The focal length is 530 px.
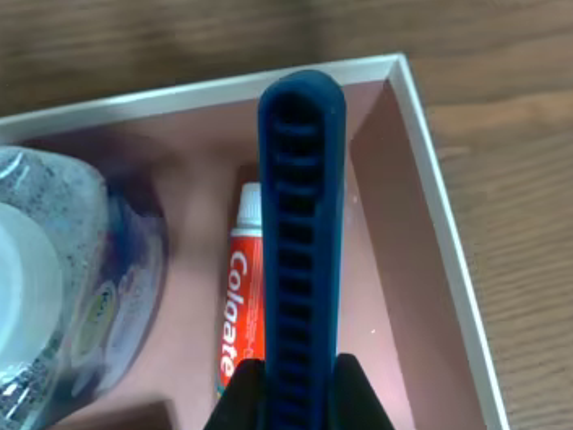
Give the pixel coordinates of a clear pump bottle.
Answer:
[21, 296]

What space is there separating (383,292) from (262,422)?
0.511 ft

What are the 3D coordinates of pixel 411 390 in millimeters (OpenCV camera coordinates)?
(50, 71, 215)

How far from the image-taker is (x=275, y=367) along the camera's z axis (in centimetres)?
8.3

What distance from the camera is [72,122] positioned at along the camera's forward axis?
14.9 centimetres

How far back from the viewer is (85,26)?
0.243 m

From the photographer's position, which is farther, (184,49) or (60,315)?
(184,49)

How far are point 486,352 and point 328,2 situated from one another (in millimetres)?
182

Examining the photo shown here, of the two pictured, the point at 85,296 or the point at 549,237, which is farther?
the point at 549,237

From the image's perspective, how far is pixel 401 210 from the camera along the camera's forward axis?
0.577ft

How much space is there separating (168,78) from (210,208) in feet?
0.212

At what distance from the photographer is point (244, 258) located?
20.7 cm

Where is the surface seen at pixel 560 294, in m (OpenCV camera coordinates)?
(0.121, 0.035, 0.232)

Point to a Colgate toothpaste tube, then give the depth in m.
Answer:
[242,296], 0.206 m

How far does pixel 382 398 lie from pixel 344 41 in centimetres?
16.1

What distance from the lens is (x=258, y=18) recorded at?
9.74 inches

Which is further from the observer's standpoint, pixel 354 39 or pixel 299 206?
pixel 354 39

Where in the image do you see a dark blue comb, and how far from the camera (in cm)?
(299, 215), 7.3 cm

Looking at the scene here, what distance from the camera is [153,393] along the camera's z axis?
21.7 centimetres

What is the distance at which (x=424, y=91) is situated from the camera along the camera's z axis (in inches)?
9.66
